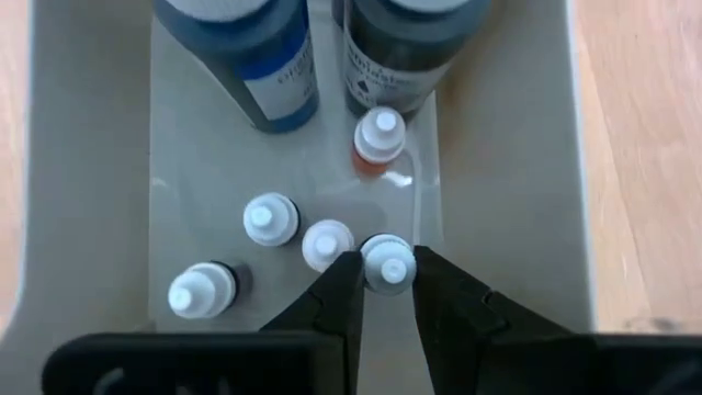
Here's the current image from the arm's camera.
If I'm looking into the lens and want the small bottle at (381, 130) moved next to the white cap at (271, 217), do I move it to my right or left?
right
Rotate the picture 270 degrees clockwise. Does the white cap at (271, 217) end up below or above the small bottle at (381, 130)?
below
